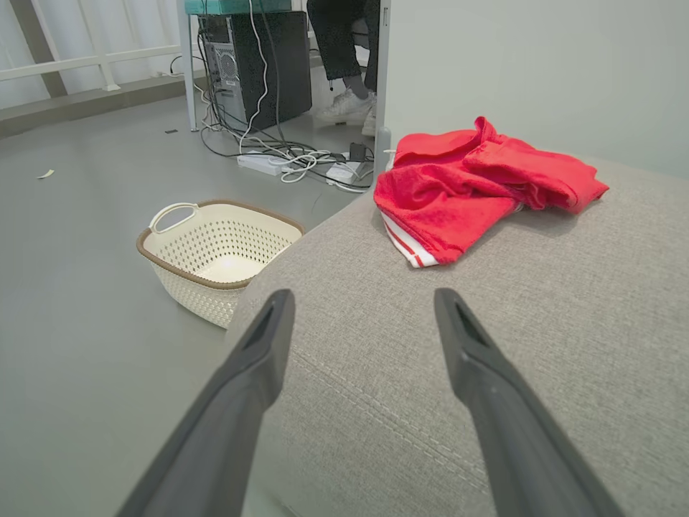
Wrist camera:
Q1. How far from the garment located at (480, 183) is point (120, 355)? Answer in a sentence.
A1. I'd say 0.628 m.

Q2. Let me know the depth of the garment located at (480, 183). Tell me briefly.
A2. Looks like 0.270 m.

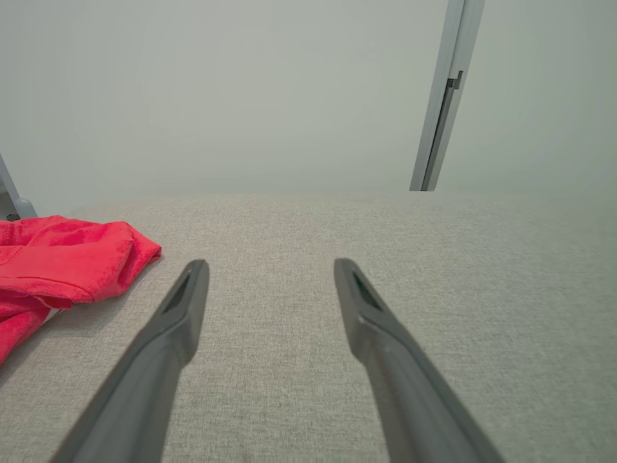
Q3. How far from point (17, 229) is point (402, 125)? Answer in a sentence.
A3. I'd say 0.681 m.

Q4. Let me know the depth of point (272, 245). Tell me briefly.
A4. Looks like 0.316 m.

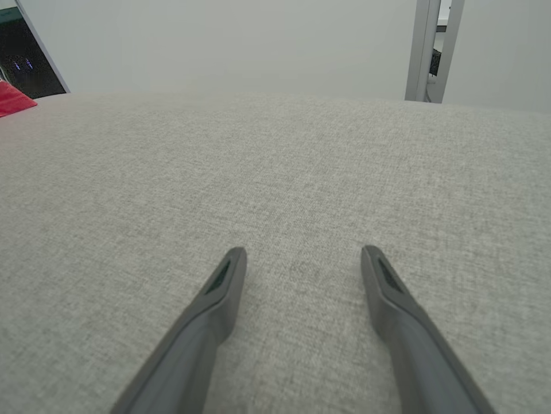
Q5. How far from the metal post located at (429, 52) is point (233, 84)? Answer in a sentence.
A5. I'd say 0.393 m.

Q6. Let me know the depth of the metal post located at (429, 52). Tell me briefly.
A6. Looks like 0.464 m.

